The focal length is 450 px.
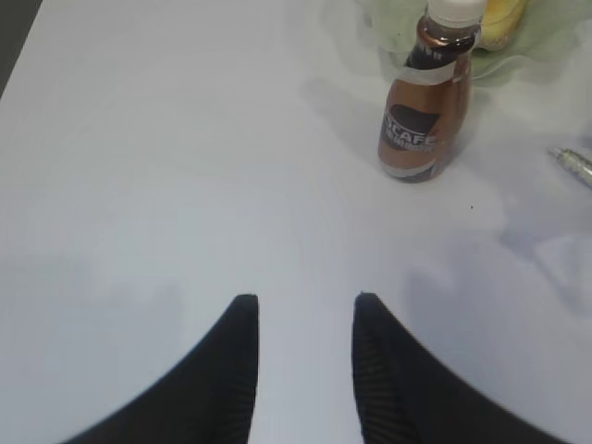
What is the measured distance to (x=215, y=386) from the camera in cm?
7.7

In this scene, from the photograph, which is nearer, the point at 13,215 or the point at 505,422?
the point at 505,422

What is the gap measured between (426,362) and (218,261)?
0.962 feet

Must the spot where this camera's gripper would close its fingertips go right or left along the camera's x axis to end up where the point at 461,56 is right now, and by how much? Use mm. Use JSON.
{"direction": "right", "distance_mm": 98}

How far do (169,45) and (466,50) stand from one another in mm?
325

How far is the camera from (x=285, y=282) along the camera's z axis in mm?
352

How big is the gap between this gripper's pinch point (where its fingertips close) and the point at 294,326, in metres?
0.223

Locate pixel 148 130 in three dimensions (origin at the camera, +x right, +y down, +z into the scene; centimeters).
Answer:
(-14.0, -7.2, 43.2)

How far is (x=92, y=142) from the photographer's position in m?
0.428

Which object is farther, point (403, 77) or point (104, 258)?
point (104, 258)

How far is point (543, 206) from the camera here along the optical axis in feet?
1.216

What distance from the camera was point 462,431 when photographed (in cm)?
6.3

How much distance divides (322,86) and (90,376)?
319 mm

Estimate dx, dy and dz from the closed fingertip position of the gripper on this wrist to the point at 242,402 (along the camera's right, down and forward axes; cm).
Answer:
(-1.4, 0.9, -2.5)

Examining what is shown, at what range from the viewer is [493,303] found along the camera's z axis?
1.101 ft

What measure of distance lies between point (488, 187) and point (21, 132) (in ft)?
1.412

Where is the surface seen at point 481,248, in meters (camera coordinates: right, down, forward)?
(0.144, 0.032, 0.356)

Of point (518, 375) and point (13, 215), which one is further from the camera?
point (13, 215)

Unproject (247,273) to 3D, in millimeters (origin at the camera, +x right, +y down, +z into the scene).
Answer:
(-39, 52, 358)

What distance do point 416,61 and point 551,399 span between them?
239 mm

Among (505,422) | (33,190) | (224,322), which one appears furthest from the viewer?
(33,190)

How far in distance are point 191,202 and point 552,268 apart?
29.1cm

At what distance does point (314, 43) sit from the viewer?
0.477 meters

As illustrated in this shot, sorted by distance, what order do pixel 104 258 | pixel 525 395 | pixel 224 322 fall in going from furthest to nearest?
1. pixel 104 258
2. pixel 525 395
3. pixel 224 322

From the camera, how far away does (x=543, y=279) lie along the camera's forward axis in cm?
34.2

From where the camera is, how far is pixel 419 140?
0.333 m

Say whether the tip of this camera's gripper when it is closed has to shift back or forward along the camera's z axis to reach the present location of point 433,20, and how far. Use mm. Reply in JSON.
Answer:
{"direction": "forward", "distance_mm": 147}
